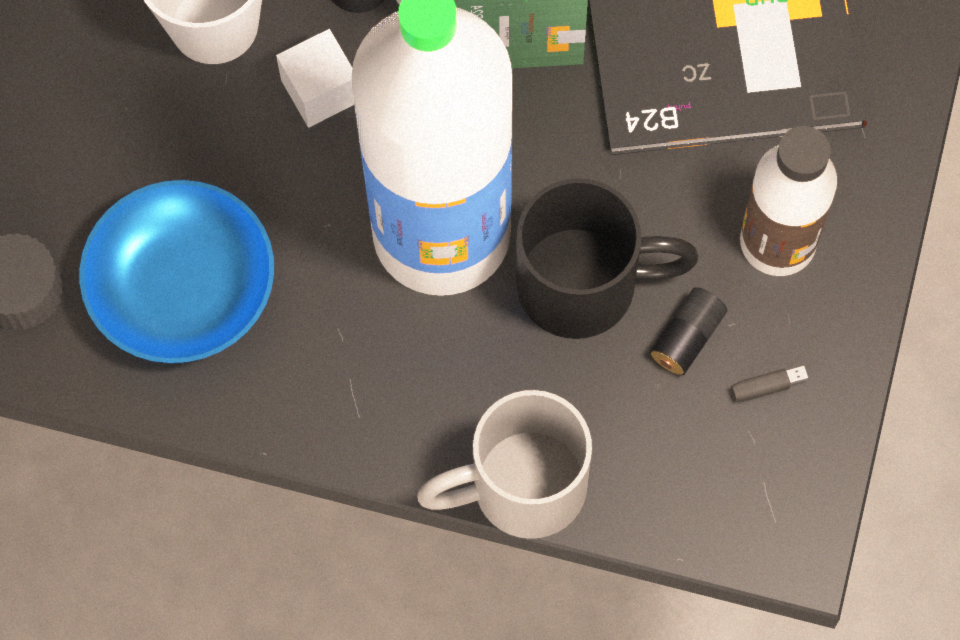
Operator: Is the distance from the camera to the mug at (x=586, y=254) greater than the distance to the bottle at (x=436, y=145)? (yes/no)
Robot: Yes.
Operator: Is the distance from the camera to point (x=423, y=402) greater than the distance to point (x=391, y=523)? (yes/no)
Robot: No.
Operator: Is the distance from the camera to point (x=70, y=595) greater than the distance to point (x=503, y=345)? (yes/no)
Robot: Yes.
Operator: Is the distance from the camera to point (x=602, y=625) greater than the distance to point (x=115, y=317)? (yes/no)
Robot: Yes.
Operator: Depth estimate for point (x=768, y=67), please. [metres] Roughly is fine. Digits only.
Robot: 1.6
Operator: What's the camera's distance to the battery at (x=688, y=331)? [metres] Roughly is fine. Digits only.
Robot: 1.5
